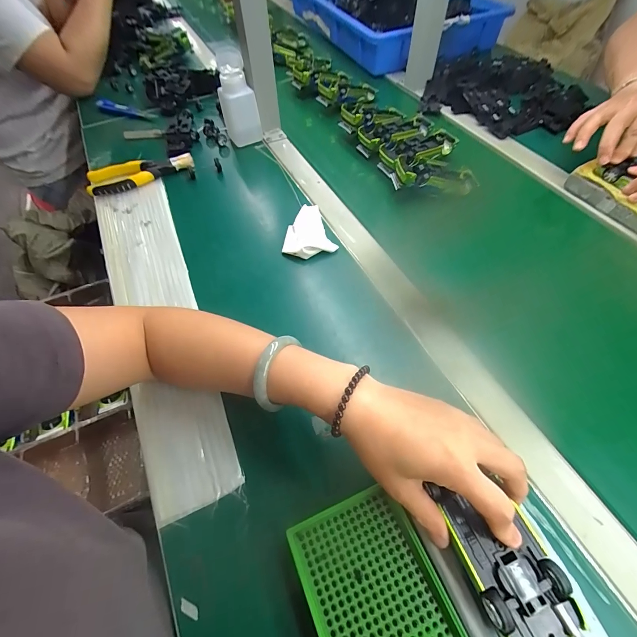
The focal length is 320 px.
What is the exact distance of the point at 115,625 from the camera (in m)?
0.167

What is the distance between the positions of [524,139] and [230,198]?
0.527 m

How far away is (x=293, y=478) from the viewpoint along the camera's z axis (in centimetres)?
29.7

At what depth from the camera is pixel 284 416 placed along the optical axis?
316 millimetres

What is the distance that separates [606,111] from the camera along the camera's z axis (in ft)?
1.474

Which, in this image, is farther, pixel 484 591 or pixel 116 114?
pixel 116 114

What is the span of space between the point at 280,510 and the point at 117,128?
0.763 m

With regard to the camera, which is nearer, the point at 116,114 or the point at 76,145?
the point at 116,114

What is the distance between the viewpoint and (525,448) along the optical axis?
0.995 ft

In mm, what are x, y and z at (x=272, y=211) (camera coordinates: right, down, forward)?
(-69, -162, 490)

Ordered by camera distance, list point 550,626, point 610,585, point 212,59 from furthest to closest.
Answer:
point 212,59, point 610,585, point 550,626

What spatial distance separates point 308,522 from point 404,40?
0.860m

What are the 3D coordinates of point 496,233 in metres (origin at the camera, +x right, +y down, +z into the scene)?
(0.335, -0.160, 0.609)

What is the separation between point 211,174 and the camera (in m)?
0.557

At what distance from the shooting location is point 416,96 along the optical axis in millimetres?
685

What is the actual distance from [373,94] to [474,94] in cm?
19.5

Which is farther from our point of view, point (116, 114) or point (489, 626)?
point (116, 114)

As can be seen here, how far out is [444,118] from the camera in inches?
24.80

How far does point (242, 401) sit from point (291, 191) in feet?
1.131

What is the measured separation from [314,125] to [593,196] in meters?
0.532

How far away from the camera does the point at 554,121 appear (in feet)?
1.919

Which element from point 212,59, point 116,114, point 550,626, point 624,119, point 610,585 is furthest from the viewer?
point 212,59

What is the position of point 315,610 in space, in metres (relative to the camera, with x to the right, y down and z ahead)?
(-0.002, 0.209, 0.232)
